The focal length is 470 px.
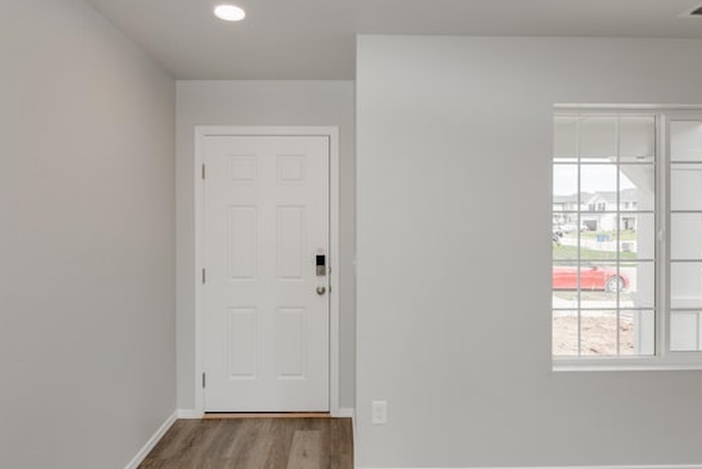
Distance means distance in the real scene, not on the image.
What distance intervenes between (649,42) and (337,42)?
175cm

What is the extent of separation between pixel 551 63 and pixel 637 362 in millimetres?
1777

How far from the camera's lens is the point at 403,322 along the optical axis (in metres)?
2.60

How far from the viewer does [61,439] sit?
2027mm

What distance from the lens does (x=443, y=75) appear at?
260 cm

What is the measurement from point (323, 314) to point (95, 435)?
1.63 m

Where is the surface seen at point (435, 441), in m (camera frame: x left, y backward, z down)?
(-0.47, -2.59, 1.15)

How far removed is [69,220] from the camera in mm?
2106

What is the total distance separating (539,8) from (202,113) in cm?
235

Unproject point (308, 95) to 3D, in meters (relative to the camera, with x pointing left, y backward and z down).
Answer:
(0.31, -3.48, -1.02)

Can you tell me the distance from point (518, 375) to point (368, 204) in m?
1.27

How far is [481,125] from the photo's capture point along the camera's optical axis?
2609mm

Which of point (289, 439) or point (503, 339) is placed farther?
point (289, 439)

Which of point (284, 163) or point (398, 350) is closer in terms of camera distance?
point (398, 350)

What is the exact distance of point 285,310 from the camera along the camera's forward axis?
3499mm

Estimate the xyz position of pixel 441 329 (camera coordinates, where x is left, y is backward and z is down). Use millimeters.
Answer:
(-506, -2601, 529)

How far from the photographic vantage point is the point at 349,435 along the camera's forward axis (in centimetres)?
314

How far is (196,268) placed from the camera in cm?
349

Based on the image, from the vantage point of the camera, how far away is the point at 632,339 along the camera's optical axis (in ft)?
8.91

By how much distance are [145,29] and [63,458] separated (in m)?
2.11

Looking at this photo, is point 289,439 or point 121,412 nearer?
point 121,412
